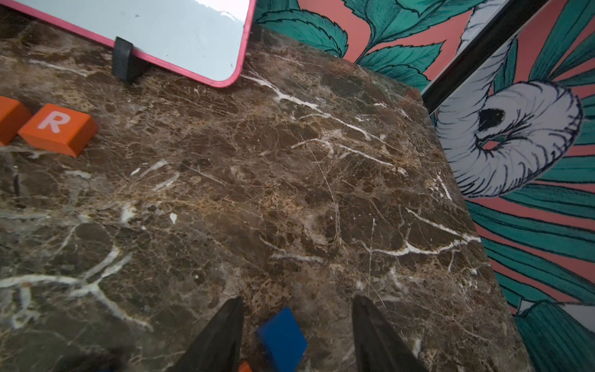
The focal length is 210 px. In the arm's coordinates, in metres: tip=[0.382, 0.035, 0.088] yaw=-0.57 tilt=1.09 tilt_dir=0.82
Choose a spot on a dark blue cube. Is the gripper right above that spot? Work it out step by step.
Dark blue cube: pixel (283, 332)
Going straight down, the gripper lands at: (263, 321)
Offset right in the picture ≈ 0.013 m
Offset up in the picture ≈ -0.006 m
Picture right, in the arm's axes = (cos(yaw), sin(yaw)) = (cos(-0.57), sin(-0.57)) = (0.842, -0.540)
Picture up, in the arm's axes = (-sin(yaw), cos(yaw)) = (0.540, 0.842)
Move = offset right * picture right + offset up * picture up = 0.013 * (0.842, -0.540) + (-0.006) * (0.540, 0.842) = (0.008, -0.012) m
New position = tip + move = (0.382, 0.035) + (0.008, -0.012) = (0.390, 0.023) m
Length of the move = sqrt(0.008^2 + (-0.012)^2) = 0.014 m
Lined up (within 0.02 m)? 0.014 < 0.02, so yes
